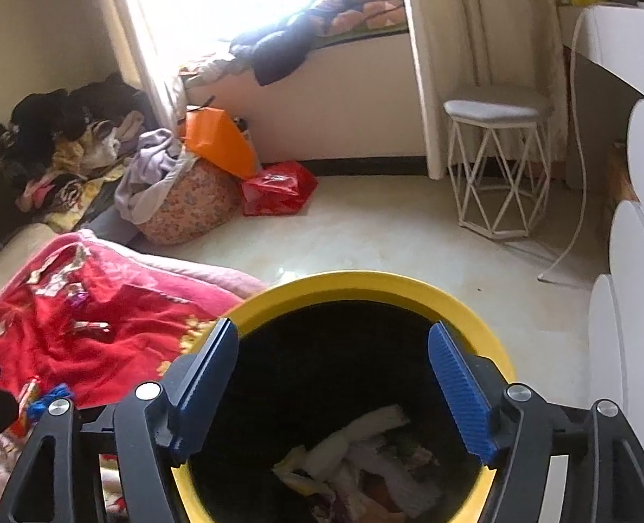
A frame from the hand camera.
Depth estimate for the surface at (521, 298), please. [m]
0.800 m, roughly.
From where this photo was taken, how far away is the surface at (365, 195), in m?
1.442 m from the camera.
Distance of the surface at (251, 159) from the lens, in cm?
158.9 cm.
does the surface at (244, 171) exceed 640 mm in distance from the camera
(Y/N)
Y
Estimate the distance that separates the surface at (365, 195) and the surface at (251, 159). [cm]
60.9 cm
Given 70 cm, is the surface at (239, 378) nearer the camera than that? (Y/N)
Y
